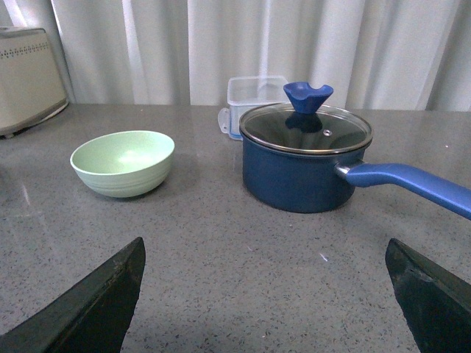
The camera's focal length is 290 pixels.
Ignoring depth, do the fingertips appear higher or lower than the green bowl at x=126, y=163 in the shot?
lower
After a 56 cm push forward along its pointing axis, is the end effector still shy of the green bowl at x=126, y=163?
no
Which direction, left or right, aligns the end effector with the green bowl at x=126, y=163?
left
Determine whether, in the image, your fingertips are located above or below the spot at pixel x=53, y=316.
above
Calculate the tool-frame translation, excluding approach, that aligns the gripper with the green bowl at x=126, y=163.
left 17.5 cm; down 13.2 cm
